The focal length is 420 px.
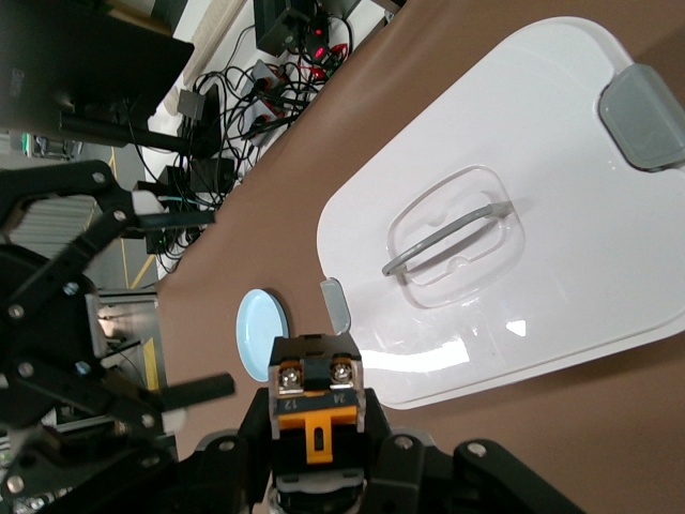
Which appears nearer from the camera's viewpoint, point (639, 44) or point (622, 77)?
point (622, 77)

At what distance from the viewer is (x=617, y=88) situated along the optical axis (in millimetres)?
252

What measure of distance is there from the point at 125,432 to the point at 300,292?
514 millimetres

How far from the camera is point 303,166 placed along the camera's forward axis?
29.40 inches

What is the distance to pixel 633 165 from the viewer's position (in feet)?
0.814

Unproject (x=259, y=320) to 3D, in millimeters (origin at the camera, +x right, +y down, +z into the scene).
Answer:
(-174, 126, 845)

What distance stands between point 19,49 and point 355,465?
95.6 cm

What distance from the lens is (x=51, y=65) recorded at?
0.791m

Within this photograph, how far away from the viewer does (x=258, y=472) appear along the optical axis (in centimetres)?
12.5

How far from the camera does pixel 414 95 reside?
0.563m

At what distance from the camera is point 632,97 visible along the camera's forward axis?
245mm

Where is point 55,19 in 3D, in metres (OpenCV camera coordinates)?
(-0.495, -0.407, 0.701)

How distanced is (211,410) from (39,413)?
2.987ft

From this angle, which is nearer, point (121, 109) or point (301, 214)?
point (301, 214)

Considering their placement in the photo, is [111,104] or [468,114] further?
[111,104]

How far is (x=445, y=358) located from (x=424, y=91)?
1.216 ft

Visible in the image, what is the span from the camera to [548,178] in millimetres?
285
